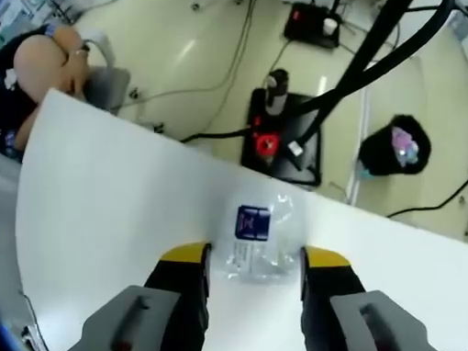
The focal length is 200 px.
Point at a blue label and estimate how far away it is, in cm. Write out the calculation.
Location: (253, 220)
Edges: (237, 221), (268, 225)
Span in pixels = √((268 − 237)² + (225 − 221)²) = 31 px
Real span ≈ 1.9 cm
Distance = focal length × real span ÷ span in pixels = 200 × 1.9 ÷ 31 = 12.3 cm
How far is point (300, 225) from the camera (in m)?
0.117
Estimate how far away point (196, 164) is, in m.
0.127
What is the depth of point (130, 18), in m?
1.125
